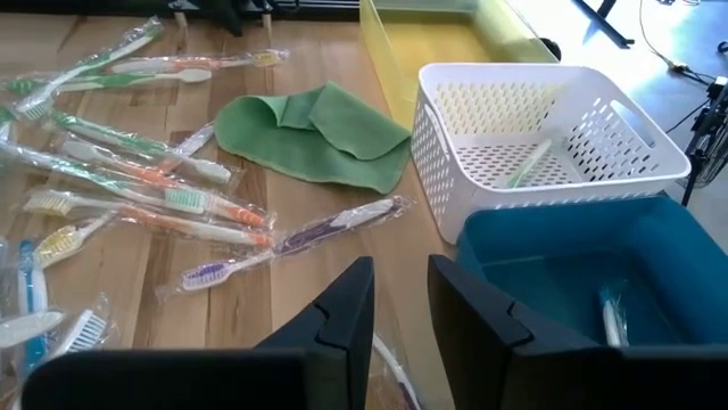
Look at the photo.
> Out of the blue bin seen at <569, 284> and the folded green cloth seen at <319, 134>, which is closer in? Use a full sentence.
Of the folded green cloth seen at <319, 134> and the blue bin seen at <569, 284>, the one nearer the lens is the blue bin.
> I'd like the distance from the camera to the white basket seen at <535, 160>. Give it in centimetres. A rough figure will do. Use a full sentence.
Looking through the camera, the white basket seen at <535, 160> is about 37 cm away.
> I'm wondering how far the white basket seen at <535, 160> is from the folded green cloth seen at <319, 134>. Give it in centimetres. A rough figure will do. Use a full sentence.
The vector from the folded green cloth seen at <319, 134> to the white basket seen at <535, 160> has a length of 22 cm.
